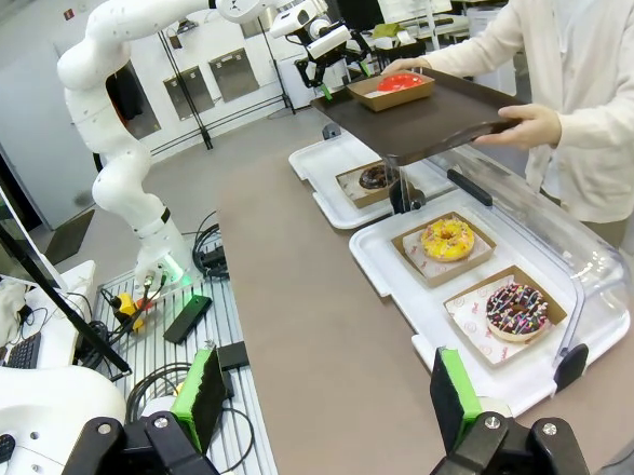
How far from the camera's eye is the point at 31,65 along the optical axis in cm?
314.4

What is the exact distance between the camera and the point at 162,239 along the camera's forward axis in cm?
102.6

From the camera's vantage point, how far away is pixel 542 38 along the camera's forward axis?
2.016 ft

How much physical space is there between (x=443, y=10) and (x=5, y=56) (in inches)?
173.82

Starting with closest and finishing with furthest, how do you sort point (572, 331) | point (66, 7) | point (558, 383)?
point (572, 331) < point (558, 383) < point (66, 7)

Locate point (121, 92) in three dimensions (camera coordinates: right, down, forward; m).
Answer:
(-2.141, -1.621, 3.735)

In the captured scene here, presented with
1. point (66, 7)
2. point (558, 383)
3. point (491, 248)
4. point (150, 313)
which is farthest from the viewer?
point (66, 7)

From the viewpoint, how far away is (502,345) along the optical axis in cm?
49.1

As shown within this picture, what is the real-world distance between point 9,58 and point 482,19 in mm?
4748

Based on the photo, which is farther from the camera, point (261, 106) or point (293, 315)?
point (261, 106)

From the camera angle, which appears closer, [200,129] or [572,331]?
[572,331]

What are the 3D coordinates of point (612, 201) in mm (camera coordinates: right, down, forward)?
(627, -82, 657)

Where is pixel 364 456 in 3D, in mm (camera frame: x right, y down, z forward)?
(61, 276, 438)

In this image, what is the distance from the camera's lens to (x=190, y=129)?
4.223 metres

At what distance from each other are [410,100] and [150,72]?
3.952 metres

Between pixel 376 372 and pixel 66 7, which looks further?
pixel 66 7

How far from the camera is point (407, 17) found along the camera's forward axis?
261.3 centimetres

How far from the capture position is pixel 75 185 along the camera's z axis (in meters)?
3.991

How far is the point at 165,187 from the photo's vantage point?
3620 millimetres

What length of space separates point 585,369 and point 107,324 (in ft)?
3.833

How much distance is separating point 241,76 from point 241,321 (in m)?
3.985

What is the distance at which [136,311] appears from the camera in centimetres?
96.4

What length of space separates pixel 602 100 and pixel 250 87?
4.123 meters
